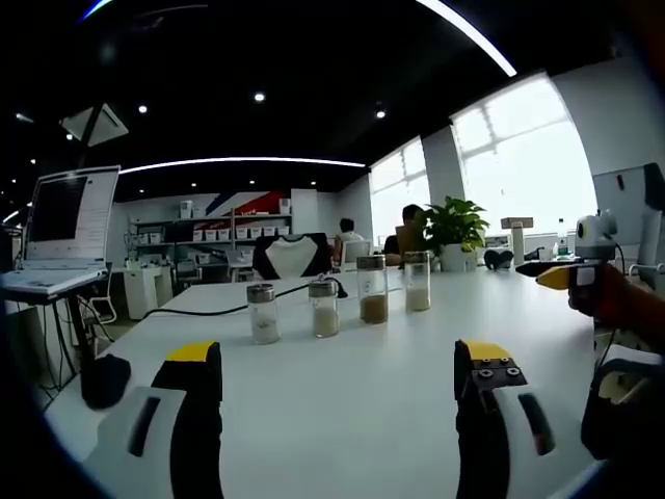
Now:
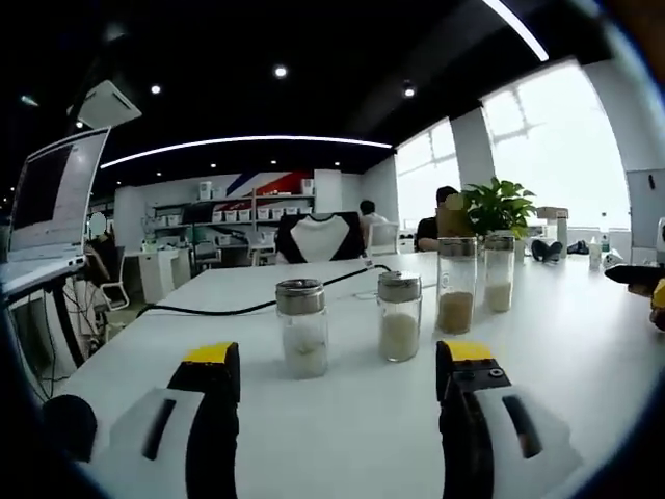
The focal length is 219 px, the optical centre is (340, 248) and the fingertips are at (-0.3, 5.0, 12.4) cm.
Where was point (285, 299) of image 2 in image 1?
[254, 294]
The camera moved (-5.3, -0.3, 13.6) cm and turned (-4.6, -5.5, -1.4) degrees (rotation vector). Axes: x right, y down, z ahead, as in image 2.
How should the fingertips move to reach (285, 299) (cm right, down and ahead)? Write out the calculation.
Match in image 1: (254, 294)
Lens distortion: too large to triangulate
Depth ≈ 17.4 cm
Right of the camera ≈ -4.5 cm
Down from the camera ≈ 4.2 cm
Offset = (right, down, depth) - fingertips = (-4.5, 4.2, 17.4) - (-0.3, 5.0, 12.4) = (-4.2, -0.8, 5.0) cm
Is that point where the fingertips would close? no
